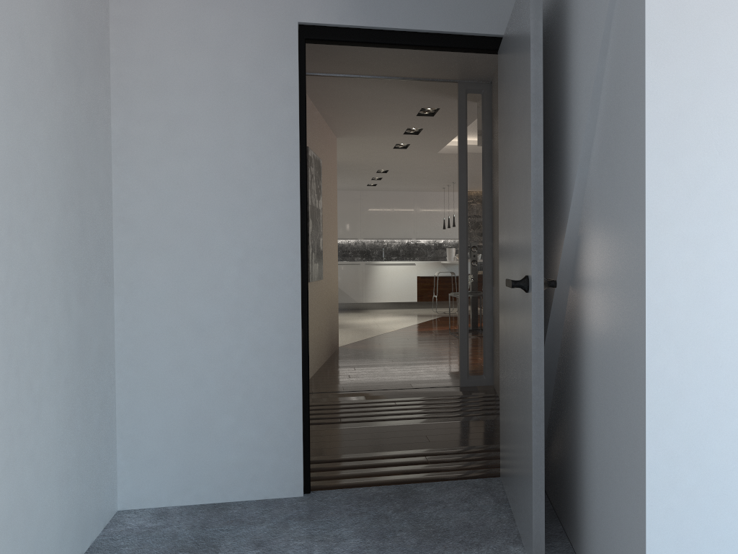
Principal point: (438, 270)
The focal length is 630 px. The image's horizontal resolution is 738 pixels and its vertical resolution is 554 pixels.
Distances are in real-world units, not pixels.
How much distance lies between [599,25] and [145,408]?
2.30 m

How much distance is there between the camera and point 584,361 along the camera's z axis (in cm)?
211

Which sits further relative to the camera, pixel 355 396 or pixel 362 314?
pixel 362 314

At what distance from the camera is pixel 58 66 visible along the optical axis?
2095 millimetres

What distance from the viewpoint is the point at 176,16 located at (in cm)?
268

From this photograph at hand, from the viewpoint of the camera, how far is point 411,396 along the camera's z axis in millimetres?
4858

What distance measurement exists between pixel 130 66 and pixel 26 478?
1.67 metres

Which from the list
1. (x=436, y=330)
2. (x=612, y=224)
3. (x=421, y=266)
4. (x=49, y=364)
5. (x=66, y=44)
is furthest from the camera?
(x=421, y=266)

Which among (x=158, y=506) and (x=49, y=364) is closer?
(x=49, y=364)

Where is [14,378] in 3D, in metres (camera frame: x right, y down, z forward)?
(-1.18, 0.30, 1.77)

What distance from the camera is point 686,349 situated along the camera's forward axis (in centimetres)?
151

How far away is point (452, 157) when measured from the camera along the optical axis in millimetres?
9089

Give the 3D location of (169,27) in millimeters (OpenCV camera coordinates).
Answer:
(-1136, -1026, 2680)

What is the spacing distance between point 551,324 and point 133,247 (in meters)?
1.76

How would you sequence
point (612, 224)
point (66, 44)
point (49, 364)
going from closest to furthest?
point (612, 224) < point (49, 364) < point (66, 44)

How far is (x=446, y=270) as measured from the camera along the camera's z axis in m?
13.4

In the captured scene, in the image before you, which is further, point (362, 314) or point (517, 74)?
point (362, 314)

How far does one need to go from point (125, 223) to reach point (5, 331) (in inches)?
40.0

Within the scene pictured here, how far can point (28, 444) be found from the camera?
6.07 ft

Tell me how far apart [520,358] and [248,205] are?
1.34m

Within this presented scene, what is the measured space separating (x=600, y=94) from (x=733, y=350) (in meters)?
0.83

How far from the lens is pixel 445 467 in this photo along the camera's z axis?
3193 millimetres

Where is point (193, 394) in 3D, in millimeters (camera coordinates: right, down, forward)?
(-1053, 533, 2722)
